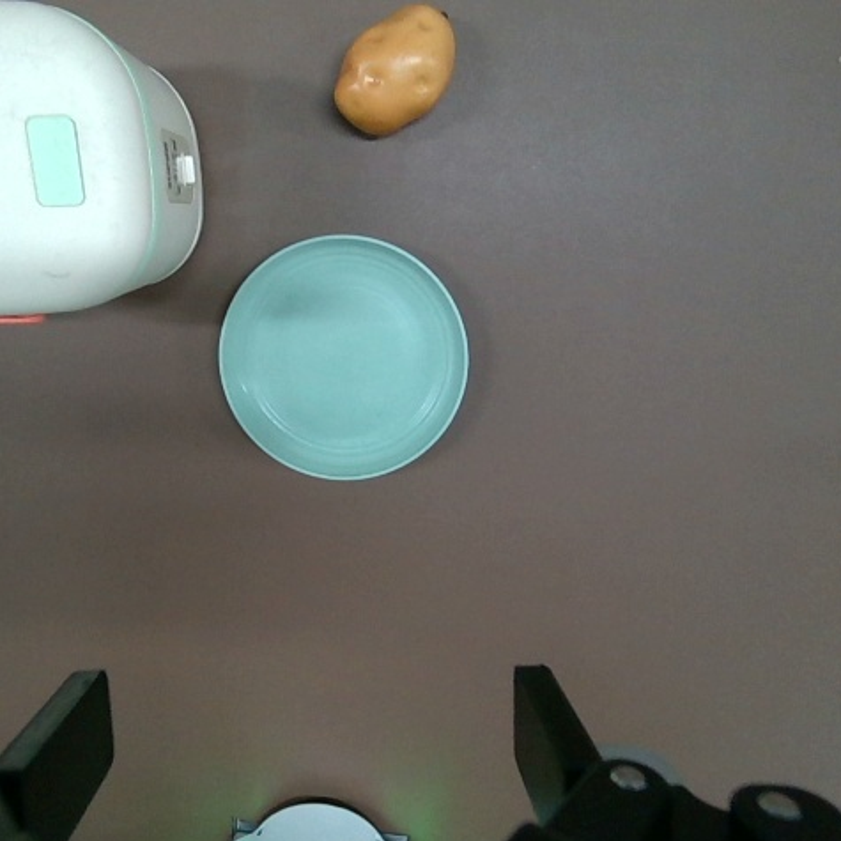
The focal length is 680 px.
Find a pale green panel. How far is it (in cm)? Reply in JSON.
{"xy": [55, 160], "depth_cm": 35.3}
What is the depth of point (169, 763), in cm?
69.8
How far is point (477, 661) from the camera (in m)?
0.645
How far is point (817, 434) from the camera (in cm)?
56.6
